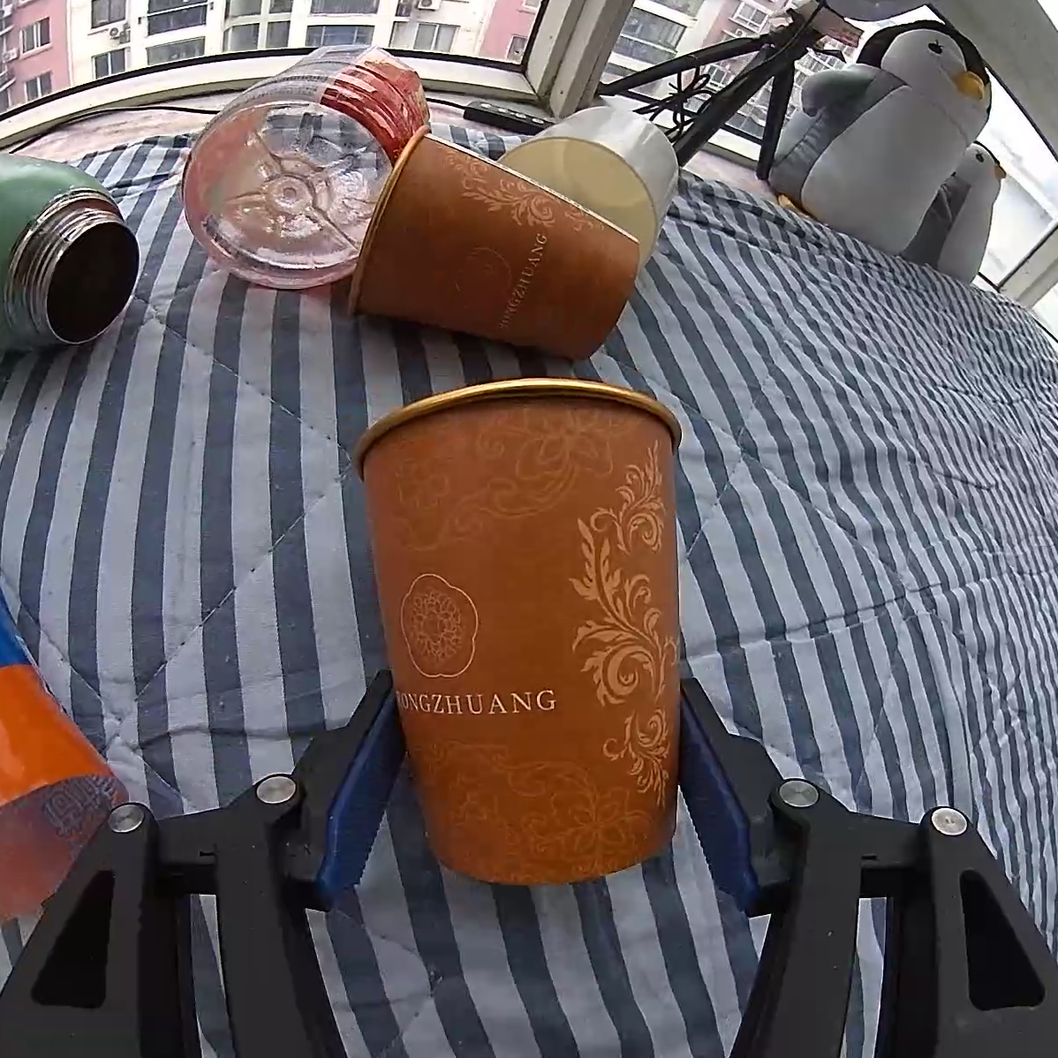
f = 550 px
Can I get the width of the orange paper cup?
Approx. 0.055 meters.
From the orange paper cup at x=537, y=628, how far is the cream cylinder at x=598, y=168?
Approx. 0.171 meters.
